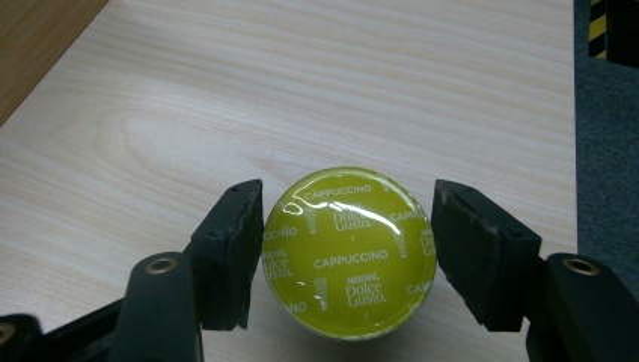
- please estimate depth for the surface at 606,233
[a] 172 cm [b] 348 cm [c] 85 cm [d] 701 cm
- c
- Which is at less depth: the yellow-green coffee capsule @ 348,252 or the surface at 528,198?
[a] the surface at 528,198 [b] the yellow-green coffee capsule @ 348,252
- b
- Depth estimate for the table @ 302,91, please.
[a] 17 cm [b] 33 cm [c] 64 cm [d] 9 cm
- a
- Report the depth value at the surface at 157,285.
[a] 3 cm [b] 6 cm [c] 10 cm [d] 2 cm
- b
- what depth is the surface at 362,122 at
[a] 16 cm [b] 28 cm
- a
